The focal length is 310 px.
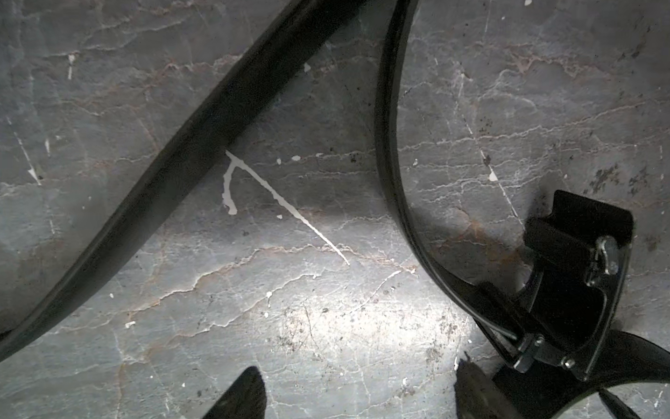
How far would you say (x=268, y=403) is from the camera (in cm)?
15.8

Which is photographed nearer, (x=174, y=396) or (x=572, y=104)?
(x=572, y=104)

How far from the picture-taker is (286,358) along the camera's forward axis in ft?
0.502

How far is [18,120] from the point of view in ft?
0.432

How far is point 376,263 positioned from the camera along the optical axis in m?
0.145

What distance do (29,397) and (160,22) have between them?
0.167 m

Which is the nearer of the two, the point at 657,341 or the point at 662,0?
the point at 662,0

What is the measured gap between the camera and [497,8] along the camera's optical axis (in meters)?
0.125

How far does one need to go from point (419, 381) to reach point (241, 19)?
17.4 centimetres

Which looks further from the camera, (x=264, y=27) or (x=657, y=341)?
(x=657, y=341)

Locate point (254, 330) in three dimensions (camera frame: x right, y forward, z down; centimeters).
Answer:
(-3.7, 15.0, 5.3)

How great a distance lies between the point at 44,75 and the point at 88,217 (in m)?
0.052

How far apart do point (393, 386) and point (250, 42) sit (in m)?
0.161

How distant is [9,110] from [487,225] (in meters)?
0.200

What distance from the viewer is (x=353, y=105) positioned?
131 millimetres

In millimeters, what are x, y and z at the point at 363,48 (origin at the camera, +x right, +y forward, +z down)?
(12, 128, -61)

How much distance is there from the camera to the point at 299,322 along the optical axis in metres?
0.149

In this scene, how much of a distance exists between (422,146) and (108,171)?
0.130 m

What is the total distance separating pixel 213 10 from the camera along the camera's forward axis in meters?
0.125

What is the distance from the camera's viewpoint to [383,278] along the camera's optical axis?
0.146m

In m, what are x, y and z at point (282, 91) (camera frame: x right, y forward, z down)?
(-0.021, 0.130, -0.045)
